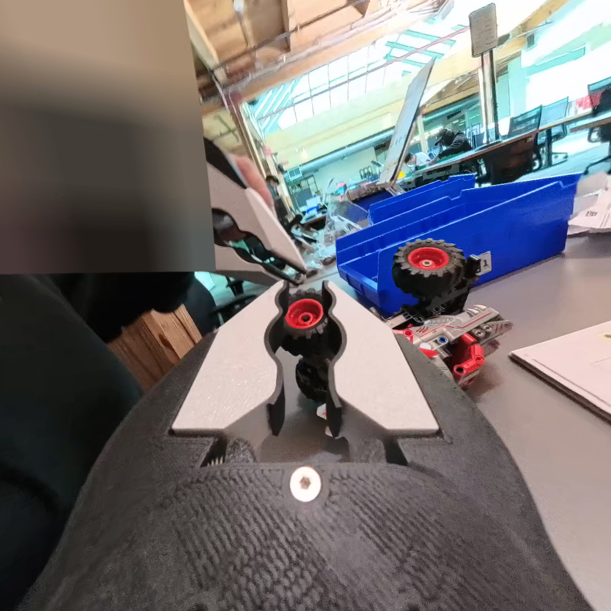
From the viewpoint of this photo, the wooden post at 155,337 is 68.6 centimeters away.
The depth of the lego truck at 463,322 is 19.8 centimeters.
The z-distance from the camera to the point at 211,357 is 8.3 centimeters.
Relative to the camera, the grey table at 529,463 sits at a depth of 15.6 centimeters.
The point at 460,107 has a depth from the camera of 486.3 centimeters.
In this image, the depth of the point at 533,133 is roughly 260.9 centimeters.
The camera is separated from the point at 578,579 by 11.2 centimeters.
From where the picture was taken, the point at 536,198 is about 32.4 centimeters away.
